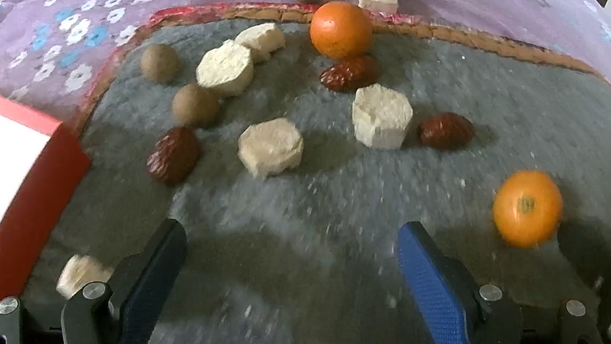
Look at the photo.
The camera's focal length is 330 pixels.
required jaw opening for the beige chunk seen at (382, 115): 27 millimeters
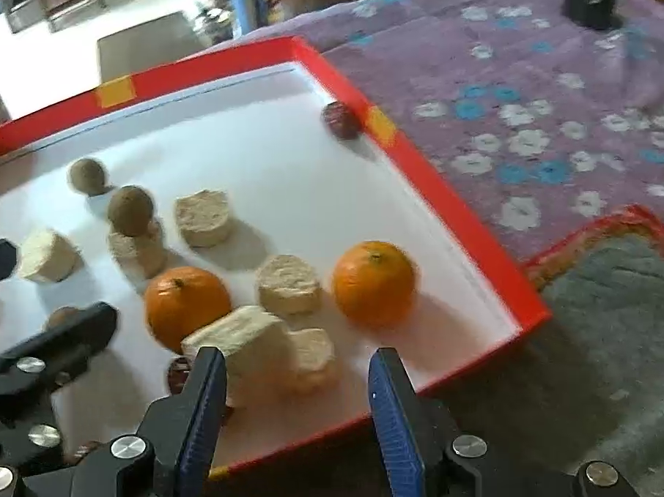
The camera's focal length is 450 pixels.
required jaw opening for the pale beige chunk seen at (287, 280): 25 millimeters
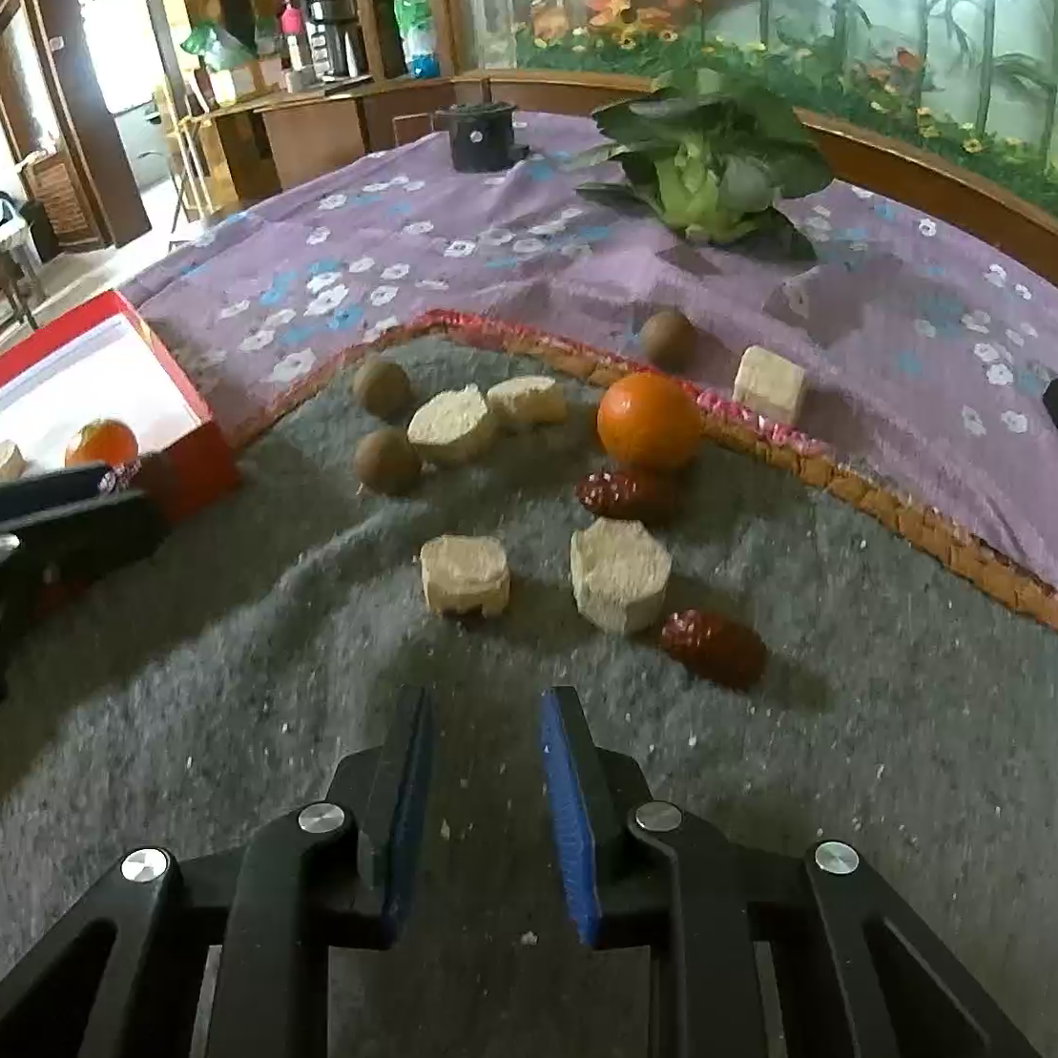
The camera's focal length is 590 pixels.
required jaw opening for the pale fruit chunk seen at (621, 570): 27 millimeters
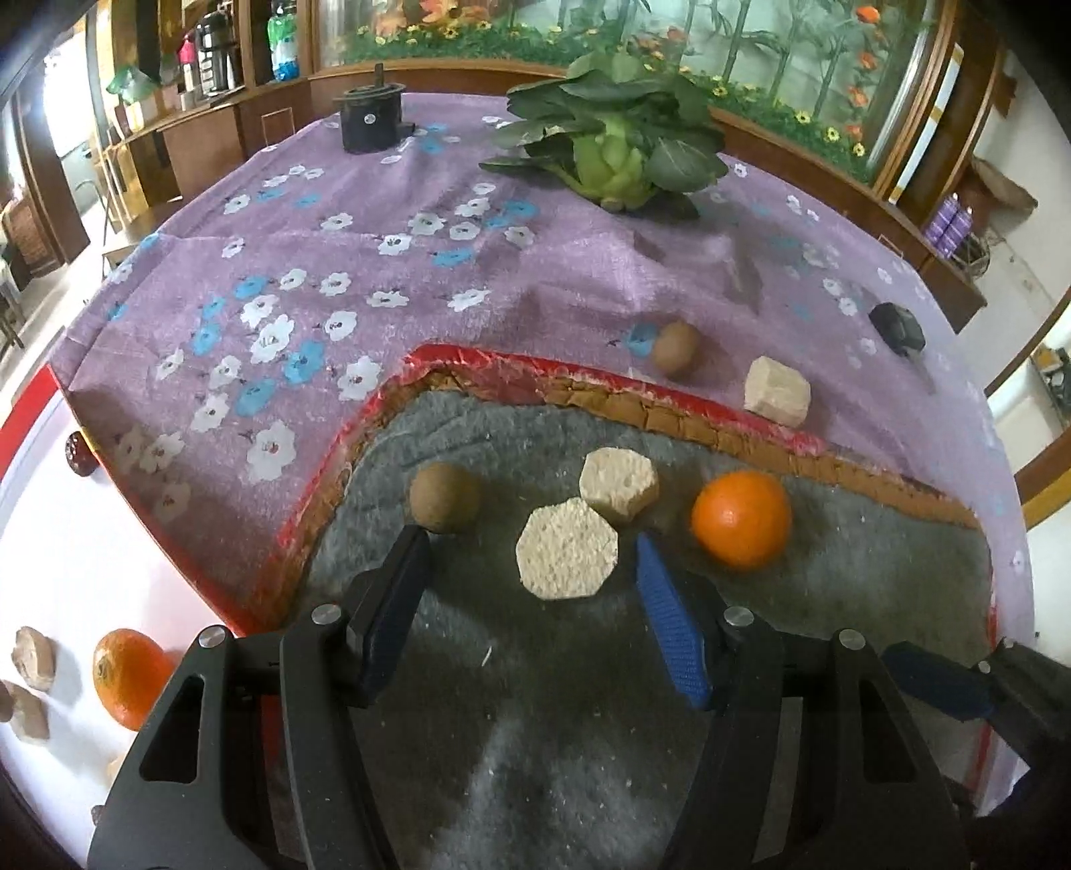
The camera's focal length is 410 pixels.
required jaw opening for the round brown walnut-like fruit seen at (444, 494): 21 millimeters
